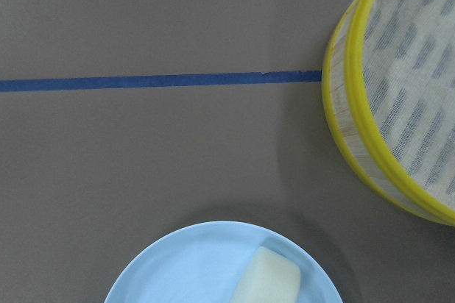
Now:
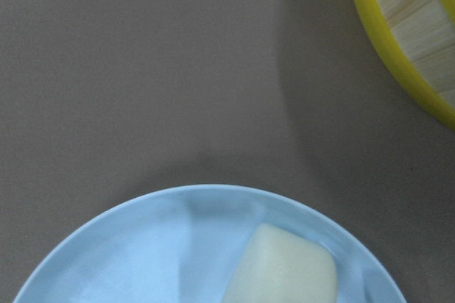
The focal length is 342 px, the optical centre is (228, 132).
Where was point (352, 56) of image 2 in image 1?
[322, 147]
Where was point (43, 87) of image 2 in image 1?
[136, 154]
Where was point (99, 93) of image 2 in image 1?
[168, 159]
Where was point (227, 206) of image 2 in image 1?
[241, 234]
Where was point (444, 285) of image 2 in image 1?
[372, 294]
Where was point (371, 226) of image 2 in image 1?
[328, 253]
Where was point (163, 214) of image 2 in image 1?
[203, 236]
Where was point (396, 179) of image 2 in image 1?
[345, 225]
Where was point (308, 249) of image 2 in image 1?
[286, 263]
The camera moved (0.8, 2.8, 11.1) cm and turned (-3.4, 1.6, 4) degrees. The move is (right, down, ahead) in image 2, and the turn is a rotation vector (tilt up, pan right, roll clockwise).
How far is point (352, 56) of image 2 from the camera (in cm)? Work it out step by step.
Match in image 1: (322, 147)
Lens distortion: small
With the camera's turn undone = (322, 147) rotated by (3.4, -1.6, -4) degrees = (312, 120)
Disparity in y = 120 - 56 = 64 px
Pixels from centre = 120 - 132 = -12 px
Depth = (focal length * move down - pixels from centre * move ahead) / disparity = (342 * 2.8 - (-12) * 11.1) / 64 = (957.6 - (-133.2)) / 64 = 1090.8 / 64 = 17.0 cm
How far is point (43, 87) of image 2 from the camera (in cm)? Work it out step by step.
Match in image 1: (136, 154)
Lens distortion: small
With the camera's turn undone = (136, 154) rotated by (3.4, -1.6, -4) degrees = (127, 141)
Disparity in x = 127 - 43 = 84 px
Pixels from centre = 127 - 228 = -101 px
Depth = (focal length * move right - pixels from centre * move ahead) / disparity = (342 * 0.8 - (-101) * 11.1) / 84 = (273.6 - (-1121.1)) / 84 = 1394.7 / 84 = 16.6 cm
